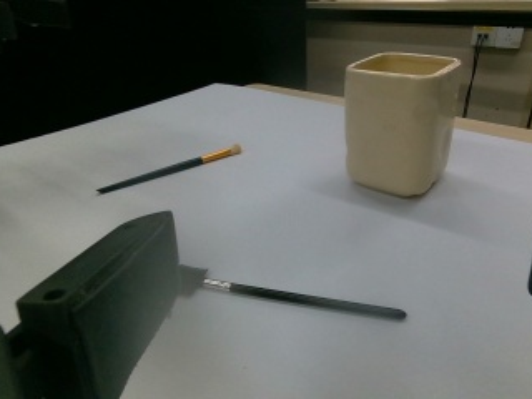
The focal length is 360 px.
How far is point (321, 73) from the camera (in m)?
1.822
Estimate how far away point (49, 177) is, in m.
0.401
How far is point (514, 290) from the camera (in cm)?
23.4
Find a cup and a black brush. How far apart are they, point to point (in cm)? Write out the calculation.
Cup: pixel (399, 123), depth ≈ 29.1 cm
Black brush: pixel (301, 298), depth ≈ 23.5 cm
Gap in the image plane ≈ 14.7 cm
Depth gap = 29.1 - 23.5 = 5.6 cm
Distance = sqrt(gap in the image plane^2 + depth gap^2) = sqrt(14.7^2 + 5.6^2) = 15.7 cm
